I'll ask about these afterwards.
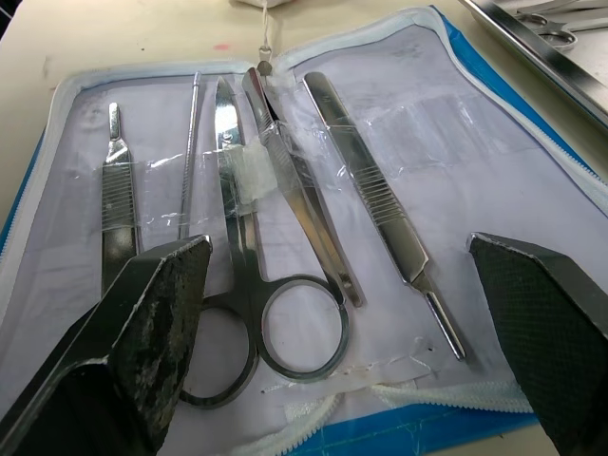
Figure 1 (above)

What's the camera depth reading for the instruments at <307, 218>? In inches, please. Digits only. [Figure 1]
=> 4.4
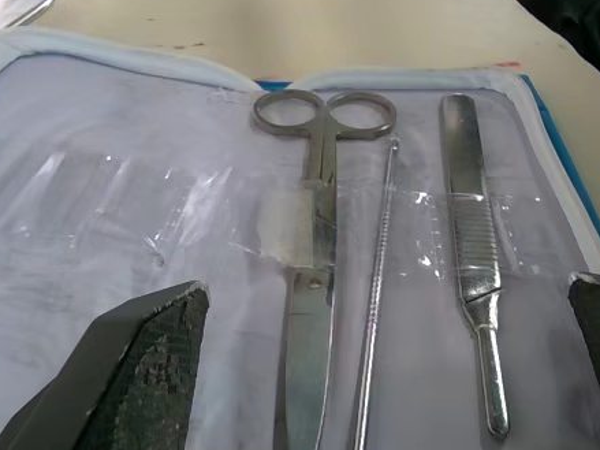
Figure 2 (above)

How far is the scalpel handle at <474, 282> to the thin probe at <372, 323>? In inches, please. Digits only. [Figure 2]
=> 1.0
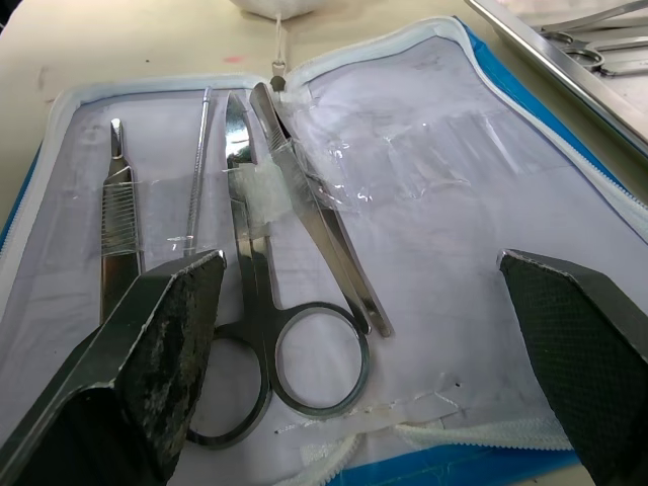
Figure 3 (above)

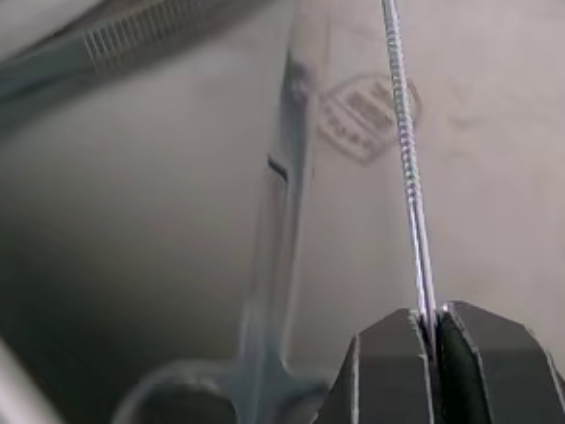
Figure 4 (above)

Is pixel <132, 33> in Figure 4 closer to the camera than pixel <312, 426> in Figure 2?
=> no
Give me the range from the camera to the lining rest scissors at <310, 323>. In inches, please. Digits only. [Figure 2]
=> 4.2
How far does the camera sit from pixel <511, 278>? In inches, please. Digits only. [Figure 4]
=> 4.5
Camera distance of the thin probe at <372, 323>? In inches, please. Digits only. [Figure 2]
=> 4.3
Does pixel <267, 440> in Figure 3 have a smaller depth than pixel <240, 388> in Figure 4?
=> yes
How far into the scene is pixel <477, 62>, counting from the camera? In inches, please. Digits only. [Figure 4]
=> 5.5
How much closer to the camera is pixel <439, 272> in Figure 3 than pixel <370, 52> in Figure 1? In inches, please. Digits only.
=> 2.4
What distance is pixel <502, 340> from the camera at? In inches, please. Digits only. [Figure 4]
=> 3.0
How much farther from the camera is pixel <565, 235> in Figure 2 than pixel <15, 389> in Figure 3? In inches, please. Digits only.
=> 1.2
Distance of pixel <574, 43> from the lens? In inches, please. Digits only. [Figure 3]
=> 6.9
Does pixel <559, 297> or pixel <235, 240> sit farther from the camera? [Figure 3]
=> pixel <235, 240>
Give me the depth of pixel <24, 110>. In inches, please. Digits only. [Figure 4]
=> 6.0
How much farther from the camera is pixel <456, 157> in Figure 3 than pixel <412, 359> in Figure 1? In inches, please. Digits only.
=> 1.7
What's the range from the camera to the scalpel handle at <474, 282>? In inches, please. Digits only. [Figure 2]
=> 4.5
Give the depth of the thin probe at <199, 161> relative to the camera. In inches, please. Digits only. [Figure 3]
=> 5.3
